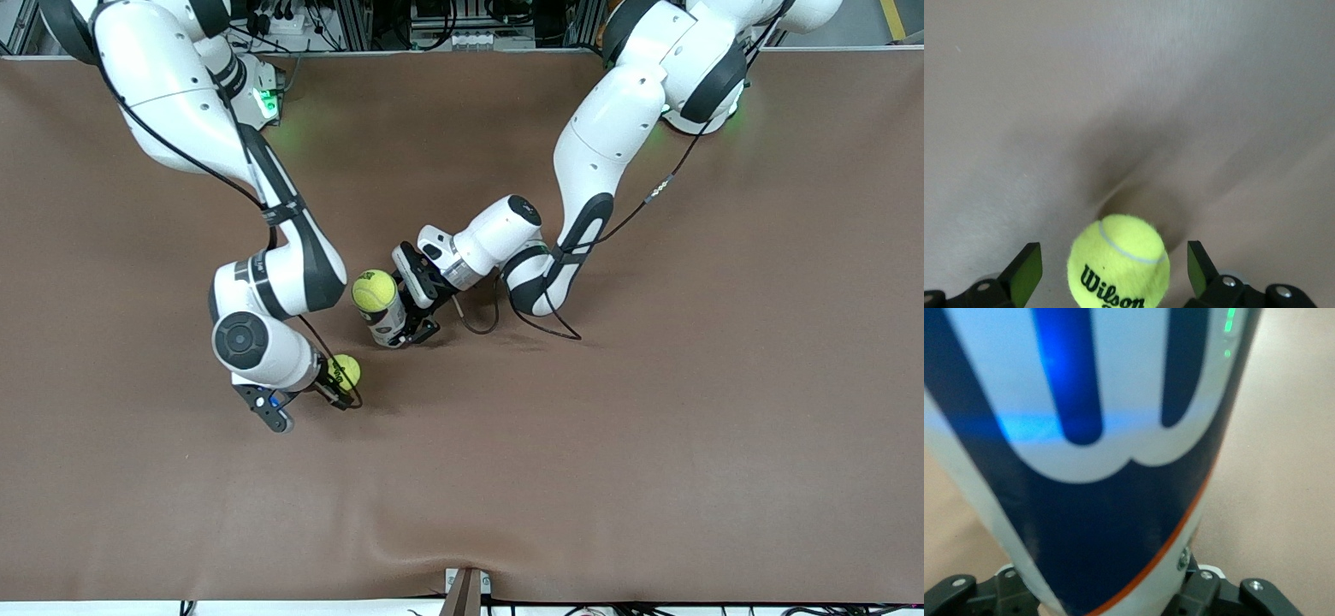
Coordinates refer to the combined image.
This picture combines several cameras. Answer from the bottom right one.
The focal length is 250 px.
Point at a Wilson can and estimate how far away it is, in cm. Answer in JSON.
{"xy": [1104, 436], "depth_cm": 5.2}
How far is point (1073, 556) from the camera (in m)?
0.066
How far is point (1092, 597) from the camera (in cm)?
7.9
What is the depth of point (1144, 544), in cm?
7.0
